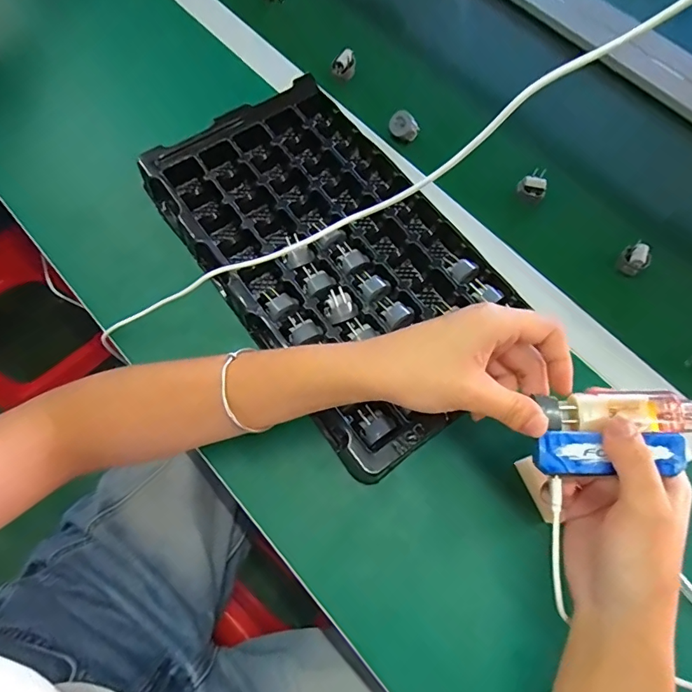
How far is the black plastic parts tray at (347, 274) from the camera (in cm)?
41.5
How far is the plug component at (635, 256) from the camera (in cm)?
44.1
